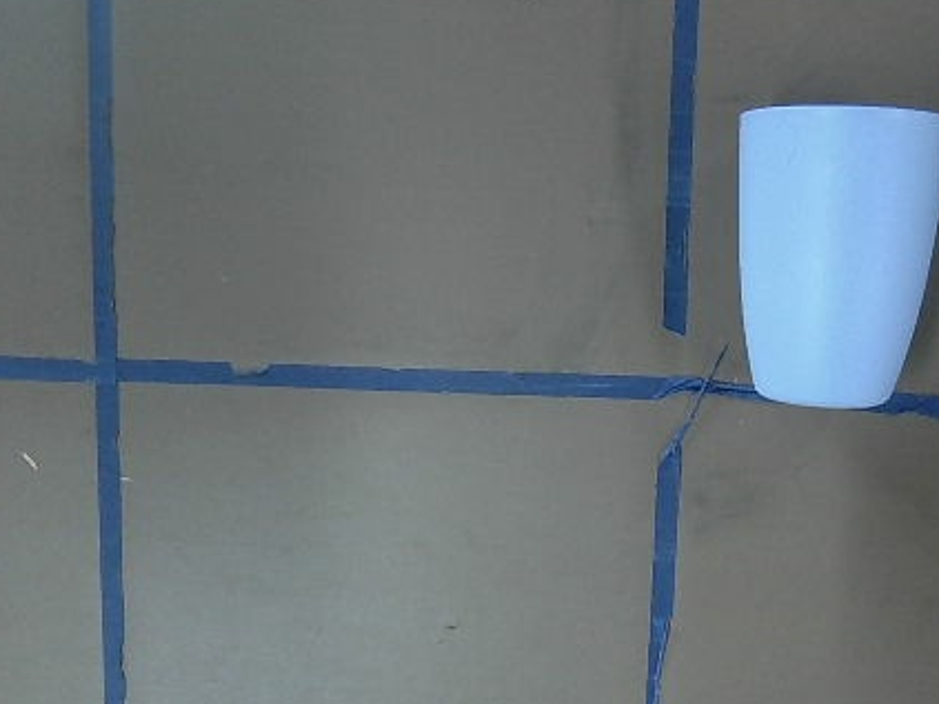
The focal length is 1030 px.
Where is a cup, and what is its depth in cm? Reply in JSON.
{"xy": [842, 183], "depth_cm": 36.1}
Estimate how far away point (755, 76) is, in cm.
42.3
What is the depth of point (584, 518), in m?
0.446
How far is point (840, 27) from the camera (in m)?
0.420
